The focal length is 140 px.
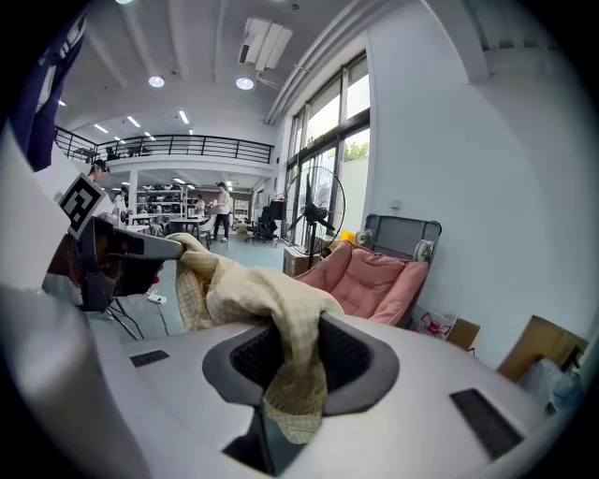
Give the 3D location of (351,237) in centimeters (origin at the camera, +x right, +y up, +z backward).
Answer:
(61.0, 5.2, -170.6)

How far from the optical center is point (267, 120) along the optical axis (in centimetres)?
448.8

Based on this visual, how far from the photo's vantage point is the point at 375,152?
4.444 ft

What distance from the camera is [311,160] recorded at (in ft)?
10.664

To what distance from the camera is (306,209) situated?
1.232 metres

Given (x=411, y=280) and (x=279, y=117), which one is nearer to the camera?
(x=411, y=280)

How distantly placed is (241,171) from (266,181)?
1086mm

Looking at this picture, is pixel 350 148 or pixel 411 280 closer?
pixel 411 280

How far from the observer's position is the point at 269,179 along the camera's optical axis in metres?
5.360

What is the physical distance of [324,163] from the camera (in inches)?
111.47

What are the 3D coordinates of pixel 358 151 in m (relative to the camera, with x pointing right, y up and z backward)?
(0.924, 1.480, -1.995)

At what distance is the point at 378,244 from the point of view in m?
1.177

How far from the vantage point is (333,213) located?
252.8 cm

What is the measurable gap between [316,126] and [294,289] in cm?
412.2

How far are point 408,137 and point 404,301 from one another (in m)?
1.479

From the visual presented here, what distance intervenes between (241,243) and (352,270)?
3766mm
